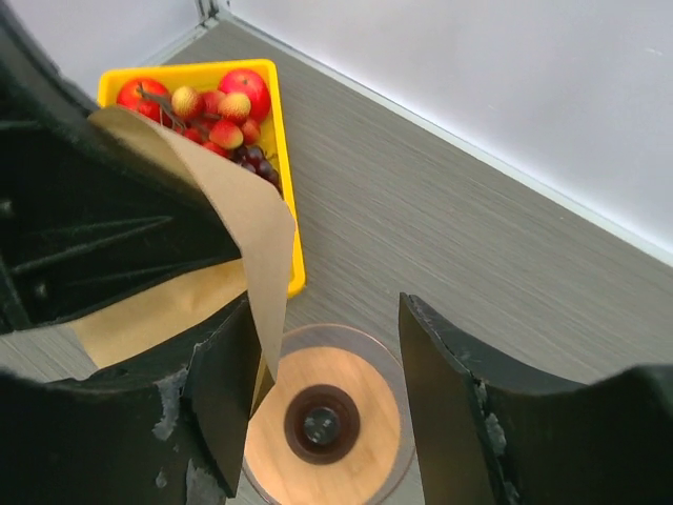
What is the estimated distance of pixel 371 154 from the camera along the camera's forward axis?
617 millimetres

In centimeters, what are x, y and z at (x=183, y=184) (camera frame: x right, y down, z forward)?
(-5.2, -2.3, 13.8)

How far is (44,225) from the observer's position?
0.396ft

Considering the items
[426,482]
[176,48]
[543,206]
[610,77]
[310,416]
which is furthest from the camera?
[176,48]

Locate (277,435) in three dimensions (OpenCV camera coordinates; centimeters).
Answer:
(-4.6, 13.8, 30.9)

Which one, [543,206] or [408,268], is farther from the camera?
[543,206]

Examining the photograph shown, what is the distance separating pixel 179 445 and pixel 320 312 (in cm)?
43.3

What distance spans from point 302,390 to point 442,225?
0.33 m

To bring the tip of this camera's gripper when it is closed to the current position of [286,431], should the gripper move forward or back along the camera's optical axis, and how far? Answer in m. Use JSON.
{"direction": "forward", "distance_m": 0.161}

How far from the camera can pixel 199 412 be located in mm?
81

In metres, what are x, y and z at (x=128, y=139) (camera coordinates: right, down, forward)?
(-0.064, -0.035, 0.125)

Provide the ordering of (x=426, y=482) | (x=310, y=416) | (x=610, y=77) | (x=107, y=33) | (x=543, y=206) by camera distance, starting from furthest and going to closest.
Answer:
(x=107, y=33) → (x=543, y=206) → (x=610, y=77) → (x=310, y=416) → (x=426, y=482)

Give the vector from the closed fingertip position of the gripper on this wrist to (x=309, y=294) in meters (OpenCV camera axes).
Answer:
(-0.032, 0.034, 0.363)

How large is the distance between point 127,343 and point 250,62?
54.8cm

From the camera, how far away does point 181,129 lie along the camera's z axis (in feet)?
1.72

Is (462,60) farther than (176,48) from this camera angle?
No

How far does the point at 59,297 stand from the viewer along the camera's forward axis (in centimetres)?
13.1

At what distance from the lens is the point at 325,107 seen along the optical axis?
0.65m

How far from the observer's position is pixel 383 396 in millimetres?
326

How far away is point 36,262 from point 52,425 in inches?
3.74

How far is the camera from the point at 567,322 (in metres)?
0.51

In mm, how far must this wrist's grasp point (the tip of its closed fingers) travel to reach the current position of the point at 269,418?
203

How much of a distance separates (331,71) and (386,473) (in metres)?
0.62

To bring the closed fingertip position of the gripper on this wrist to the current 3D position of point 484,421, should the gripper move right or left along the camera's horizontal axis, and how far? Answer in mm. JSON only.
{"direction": "right", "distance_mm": 26}

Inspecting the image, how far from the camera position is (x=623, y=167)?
0.53m

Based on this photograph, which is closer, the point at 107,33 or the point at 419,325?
the point at 419,325

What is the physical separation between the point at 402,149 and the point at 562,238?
0.26 m
